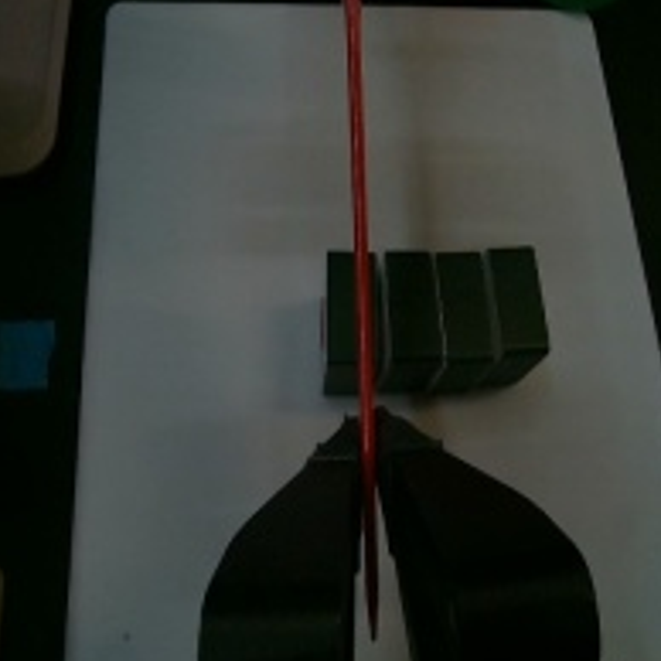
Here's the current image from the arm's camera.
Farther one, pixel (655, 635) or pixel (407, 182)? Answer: pixel (407, 182)
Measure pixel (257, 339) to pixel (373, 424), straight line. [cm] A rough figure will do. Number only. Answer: 12
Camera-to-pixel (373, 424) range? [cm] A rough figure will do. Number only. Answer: 12
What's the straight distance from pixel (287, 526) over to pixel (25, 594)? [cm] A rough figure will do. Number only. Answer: 17
